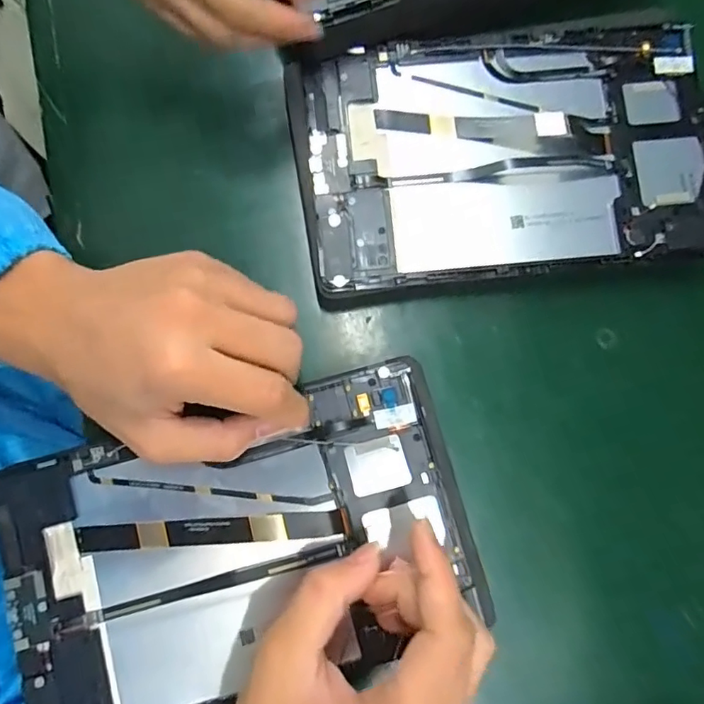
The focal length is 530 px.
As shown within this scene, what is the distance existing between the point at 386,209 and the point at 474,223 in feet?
0.17

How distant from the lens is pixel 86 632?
10.86 inches

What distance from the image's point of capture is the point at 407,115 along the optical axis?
325 mm

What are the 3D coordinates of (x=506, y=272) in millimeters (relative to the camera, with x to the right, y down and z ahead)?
(90, -47, 313)

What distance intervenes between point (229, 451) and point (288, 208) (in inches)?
6.54

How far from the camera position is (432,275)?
1.021 ft

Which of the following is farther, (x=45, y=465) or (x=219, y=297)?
(x=45, y=465)

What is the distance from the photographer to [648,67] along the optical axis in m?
0.33

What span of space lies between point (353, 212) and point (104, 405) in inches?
6.77

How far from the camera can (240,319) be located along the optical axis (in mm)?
243

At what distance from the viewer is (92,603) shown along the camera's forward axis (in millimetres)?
280

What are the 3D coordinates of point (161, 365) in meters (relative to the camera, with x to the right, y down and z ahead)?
(-0.079, 0.005, 0.219)

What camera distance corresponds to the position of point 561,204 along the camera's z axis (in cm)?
31.8

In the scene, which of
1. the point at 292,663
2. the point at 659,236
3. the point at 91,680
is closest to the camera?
the point at 292,663

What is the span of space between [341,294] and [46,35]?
268 millimetres

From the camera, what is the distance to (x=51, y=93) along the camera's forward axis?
34.8 centimetres

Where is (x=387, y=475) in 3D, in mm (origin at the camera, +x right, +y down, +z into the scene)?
(20, 68, 293)

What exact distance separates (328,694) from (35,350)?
0.21 meters

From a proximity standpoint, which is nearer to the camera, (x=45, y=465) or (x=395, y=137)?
(x=45, y=465)

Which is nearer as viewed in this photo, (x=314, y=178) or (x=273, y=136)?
(x=314, y=178)

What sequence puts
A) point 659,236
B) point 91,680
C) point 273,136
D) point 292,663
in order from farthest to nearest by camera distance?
point 273,136
point 659,236
point 91,680
point 292,663

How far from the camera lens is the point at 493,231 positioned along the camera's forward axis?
316 millimetres

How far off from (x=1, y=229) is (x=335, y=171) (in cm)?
18.0
